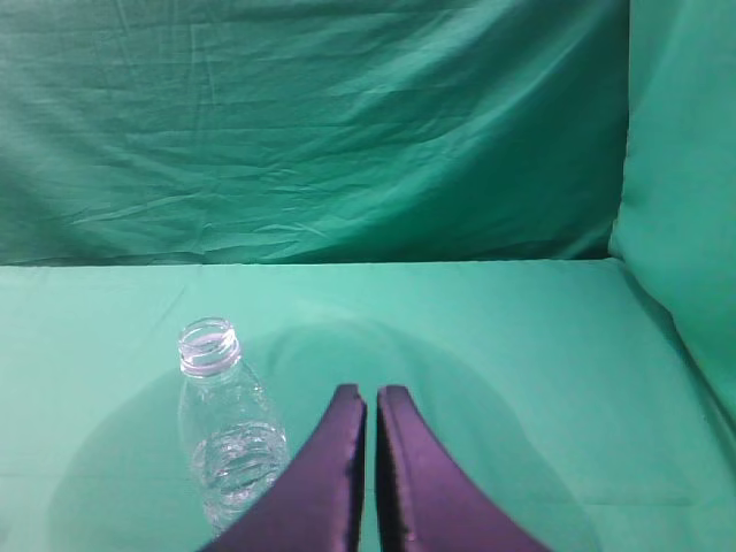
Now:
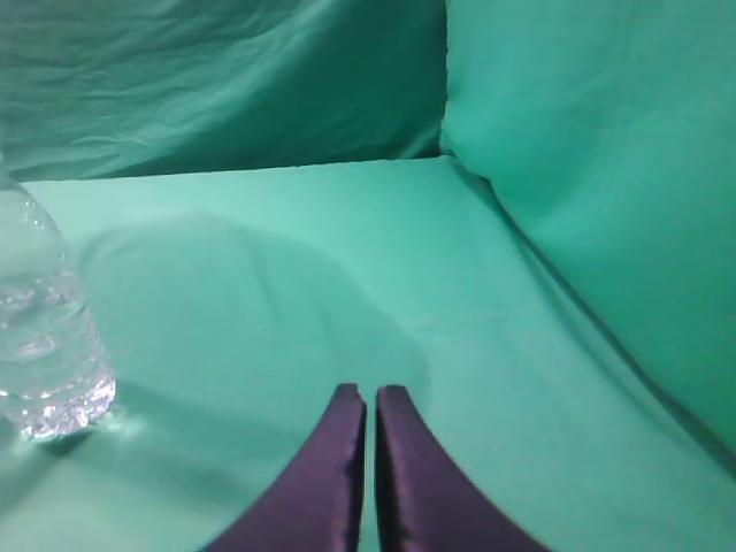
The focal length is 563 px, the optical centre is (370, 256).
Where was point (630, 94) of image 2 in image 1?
out of view
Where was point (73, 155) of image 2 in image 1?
[258, 239]
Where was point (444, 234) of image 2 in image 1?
[617, 369]
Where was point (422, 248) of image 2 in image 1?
[593, 386]
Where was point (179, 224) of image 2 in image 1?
[350, 326]
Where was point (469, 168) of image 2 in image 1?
[645, 287]
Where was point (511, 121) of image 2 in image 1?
[702, 265]
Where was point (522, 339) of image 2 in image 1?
[709, 528]
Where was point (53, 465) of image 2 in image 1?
out of view
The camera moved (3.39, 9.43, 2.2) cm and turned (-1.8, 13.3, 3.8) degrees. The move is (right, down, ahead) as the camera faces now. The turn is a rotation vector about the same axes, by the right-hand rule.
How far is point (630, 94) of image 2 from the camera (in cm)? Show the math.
In image 1: out of view, so can't triangulate
Estimated depth ≈ 33.0 cm
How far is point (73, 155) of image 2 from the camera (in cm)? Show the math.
In image 1: (258, 239)
Lens distortion: small
With the camera's turn undone = (258, 239) rotated by (1.8, -13.3, -3.8) degrees = (111, 232)
Shift in y = 232 − 155 = 77 px
Pixels from centre = 232 − 256 = -24 px
Depth = (focal length × move down − pixels from centre × move ahead) ÷ shift = (563 × 9.43 − (-24) × 2.2) ÷ 77 = (5309.09 − (-52.8)) ÷ 77 = 5361.89 ÷ 77 = 69.6 cm
